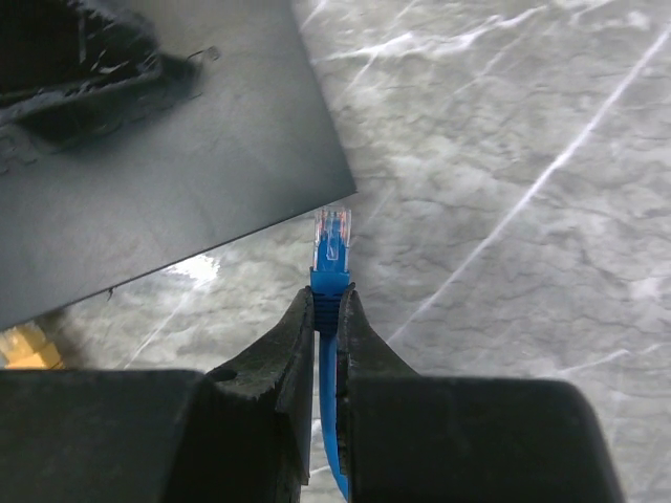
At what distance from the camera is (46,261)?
128 millimetres

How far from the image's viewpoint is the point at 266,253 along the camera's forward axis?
0.159 meters

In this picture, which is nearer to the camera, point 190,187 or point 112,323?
point 190,187

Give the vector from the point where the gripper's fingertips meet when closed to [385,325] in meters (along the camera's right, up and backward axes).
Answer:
(0.022, -0.013, -0.020)

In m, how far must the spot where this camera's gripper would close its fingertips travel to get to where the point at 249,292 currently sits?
0.034

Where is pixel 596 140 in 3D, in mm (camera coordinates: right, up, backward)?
(99, 42, -160)

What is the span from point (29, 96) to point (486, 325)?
16.7 centimetres

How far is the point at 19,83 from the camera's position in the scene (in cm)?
8.8

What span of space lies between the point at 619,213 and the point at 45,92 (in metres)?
0.196

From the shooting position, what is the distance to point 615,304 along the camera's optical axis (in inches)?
6.90

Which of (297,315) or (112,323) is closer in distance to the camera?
(297,315)

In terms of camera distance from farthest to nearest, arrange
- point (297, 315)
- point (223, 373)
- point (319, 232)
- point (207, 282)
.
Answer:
point (207, 282) > point (319, 232) > point (297, 315) > point (223, 373)

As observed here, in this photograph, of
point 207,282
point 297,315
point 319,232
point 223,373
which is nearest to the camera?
point 223,373

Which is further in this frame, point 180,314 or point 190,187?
point 180,314

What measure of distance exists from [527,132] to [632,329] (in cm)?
10.0

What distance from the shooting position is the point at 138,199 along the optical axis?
12.5 centimetres

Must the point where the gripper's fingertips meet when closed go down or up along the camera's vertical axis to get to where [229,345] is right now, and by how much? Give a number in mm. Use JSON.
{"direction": "down", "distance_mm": 20}

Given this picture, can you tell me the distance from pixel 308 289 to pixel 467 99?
0.091 meters

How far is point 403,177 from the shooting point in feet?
0.516

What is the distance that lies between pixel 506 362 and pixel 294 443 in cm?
13.7

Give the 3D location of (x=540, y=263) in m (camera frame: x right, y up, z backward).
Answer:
(0.081, -0.006, -0.169)

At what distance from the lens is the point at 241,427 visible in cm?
4.6

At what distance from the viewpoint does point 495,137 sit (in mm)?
157

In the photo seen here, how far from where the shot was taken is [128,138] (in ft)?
0.394

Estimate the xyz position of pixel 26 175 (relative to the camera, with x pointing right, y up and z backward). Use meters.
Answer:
(-0.094, 0.022, -0.121)

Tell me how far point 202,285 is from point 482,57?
13.6 cm

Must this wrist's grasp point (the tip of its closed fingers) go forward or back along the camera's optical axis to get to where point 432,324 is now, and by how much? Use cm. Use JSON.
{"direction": "forward", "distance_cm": 2.1}
